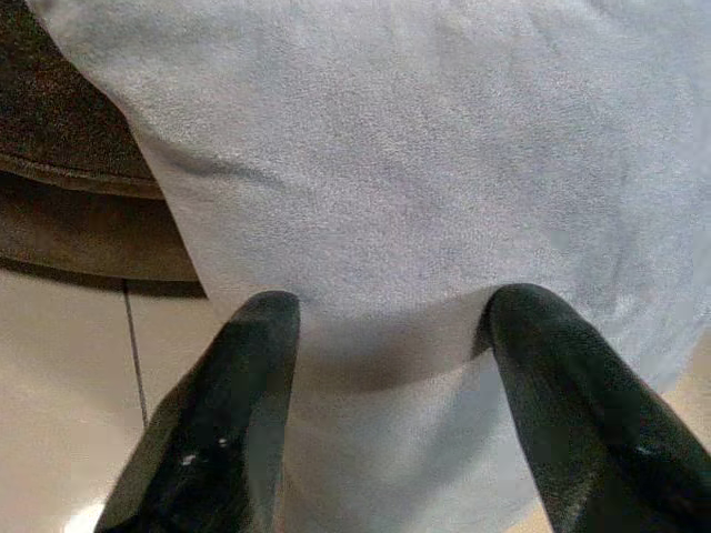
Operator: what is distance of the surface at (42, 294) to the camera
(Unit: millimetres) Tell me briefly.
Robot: In this image, the depth of the surface at (42, 294) is roughly 376 millimetres.
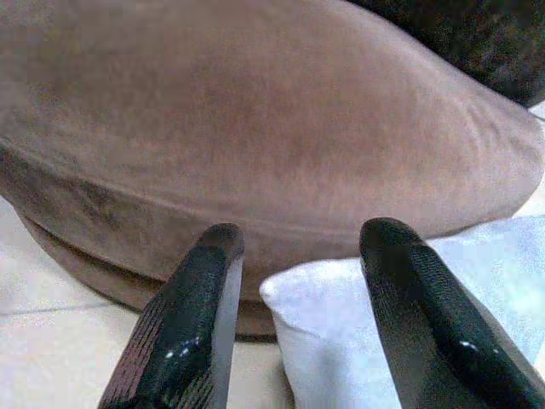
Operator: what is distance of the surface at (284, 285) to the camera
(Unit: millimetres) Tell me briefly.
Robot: In this image, the depth of the surface at (284, 285) is roughly 224 millimetres.
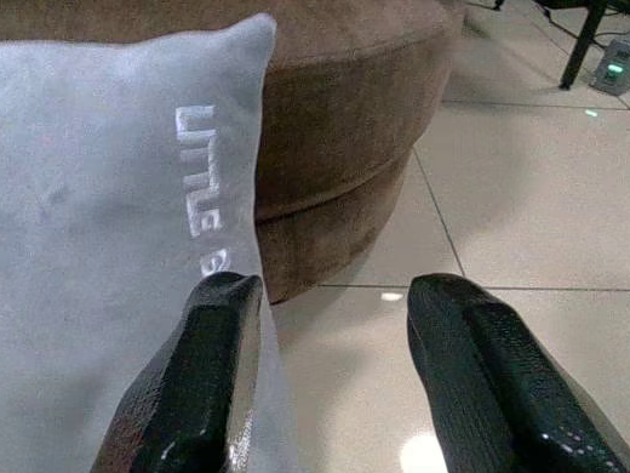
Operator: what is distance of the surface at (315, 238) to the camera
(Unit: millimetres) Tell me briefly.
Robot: In this image, the depth of the surface at (315, 238) is roughly 528 millimetres.
